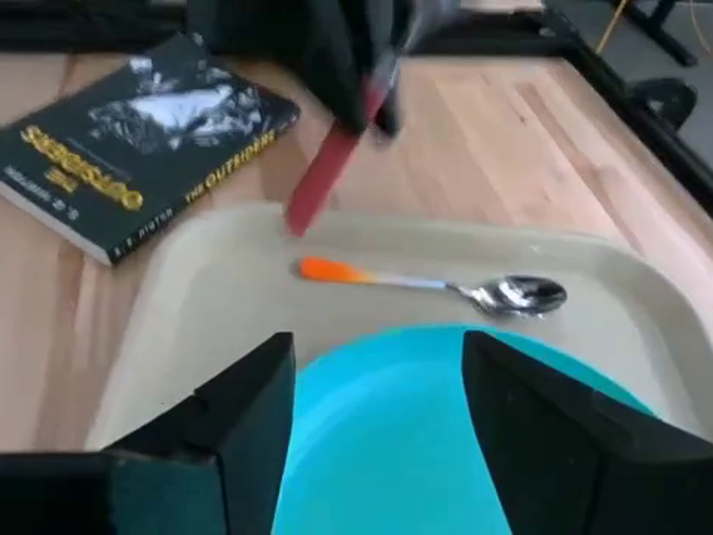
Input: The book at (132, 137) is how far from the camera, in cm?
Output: Its depth is about 35.3 centimetres.
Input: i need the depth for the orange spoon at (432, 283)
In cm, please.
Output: I'd say 32.3 centimetres.
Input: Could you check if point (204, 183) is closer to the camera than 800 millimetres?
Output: Yes
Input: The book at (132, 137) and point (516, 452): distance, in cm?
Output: It comes to 35.8 centimetres.
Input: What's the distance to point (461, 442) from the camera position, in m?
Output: About 0.250 metres.
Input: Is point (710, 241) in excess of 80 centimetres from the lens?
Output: No
